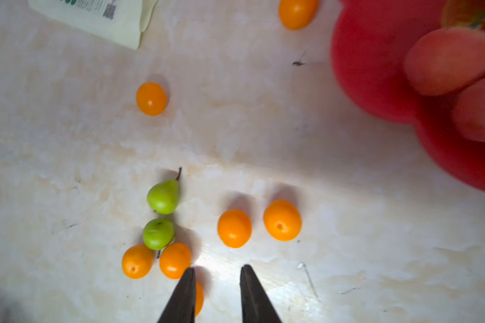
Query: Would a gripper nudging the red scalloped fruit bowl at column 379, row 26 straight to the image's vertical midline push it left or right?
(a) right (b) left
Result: b
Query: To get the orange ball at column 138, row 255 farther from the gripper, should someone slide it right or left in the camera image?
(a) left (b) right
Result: a
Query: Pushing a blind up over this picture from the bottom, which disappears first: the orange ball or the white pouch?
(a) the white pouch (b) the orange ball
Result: b
